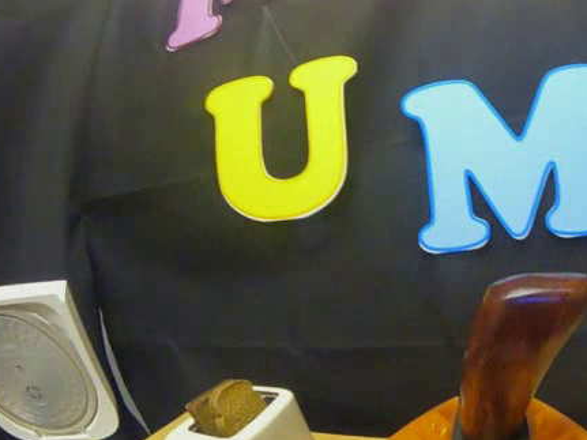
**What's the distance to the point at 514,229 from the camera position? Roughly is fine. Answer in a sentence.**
The point at 514,229 is at a depth of 23 inches.

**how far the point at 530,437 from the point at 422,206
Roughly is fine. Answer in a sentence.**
The direct distance between the point at 530,437 and the point at 422,206 works out to 24 inches.

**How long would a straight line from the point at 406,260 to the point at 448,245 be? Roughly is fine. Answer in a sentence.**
The point at 406,260 and the point at 448,245 sit about 3 inches from each other.

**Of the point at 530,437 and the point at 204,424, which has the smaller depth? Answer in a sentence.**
Comparing how far the point at 530,437 and the point at 204,424 are from the camera, the nearer is the point at 530,437.

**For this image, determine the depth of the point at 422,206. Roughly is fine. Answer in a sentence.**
From the lens, the point at 422,206 is about 26 inches away.

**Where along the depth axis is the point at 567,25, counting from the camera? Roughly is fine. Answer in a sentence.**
The distance from the camera to the point at 567,25 is 21 inches.

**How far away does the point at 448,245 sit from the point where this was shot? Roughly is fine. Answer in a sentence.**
The range from the camera to the point at 448,245 is 25 inches.

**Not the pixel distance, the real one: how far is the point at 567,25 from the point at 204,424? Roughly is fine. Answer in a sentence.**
Going straight from the point at 567,25 to the point at 204,424 covers 33 inches.

